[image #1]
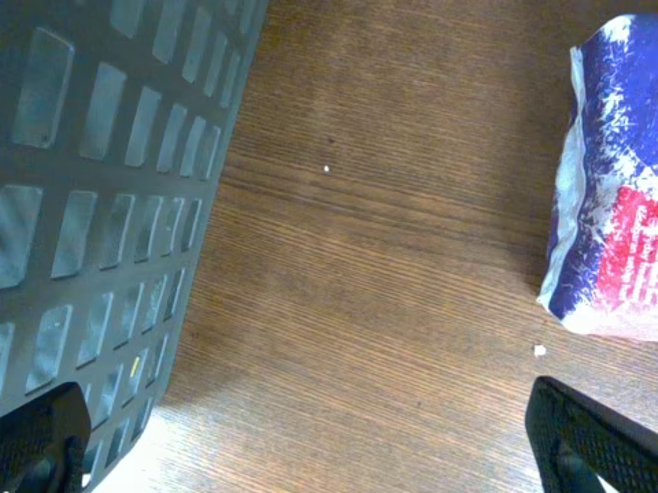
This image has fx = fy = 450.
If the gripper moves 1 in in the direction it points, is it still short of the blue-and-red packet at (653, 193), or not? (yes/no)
Yes.

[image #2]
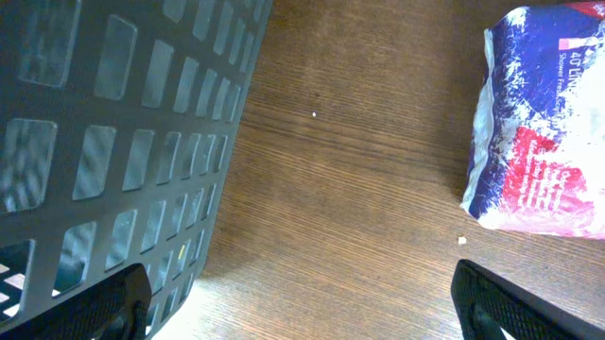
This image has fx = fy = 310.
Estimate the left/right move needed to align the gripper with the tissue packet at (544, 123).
Right 5.3 in.

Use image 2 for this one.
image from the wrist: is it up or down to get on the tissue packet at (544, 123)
Up.

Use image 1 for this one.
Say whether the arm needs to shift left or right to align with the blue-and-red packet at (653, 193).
Right.

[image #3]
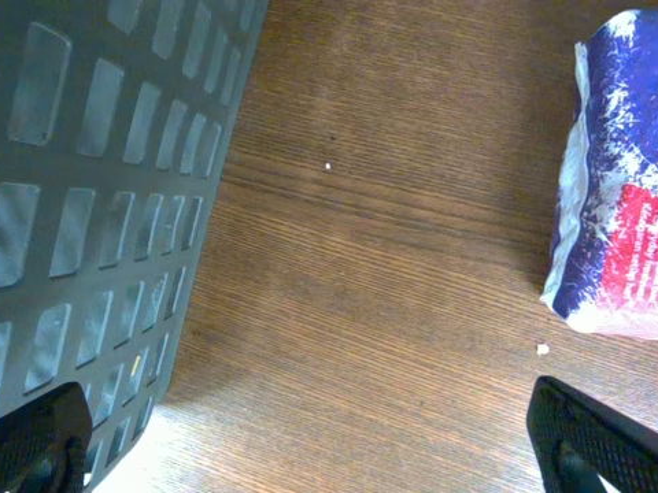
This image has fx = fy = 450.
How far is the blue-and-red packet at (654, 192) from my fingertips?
~6.4 in.

